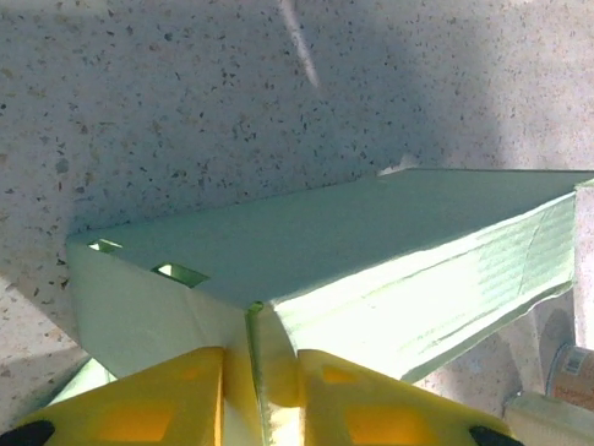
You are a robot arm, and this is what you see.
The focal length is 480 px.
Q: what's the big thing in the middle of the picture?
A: it's a pale green cardboard box.
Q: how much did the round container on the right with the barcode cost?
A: can't tell from the photo
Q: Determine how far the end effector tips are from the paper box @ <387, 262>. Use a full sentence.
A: From the fingertips, the distance to the paper box @ <387, 262> comes to 1.6 inches.
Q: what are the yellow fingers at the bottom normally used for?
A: they're used for gripping and picking things up.
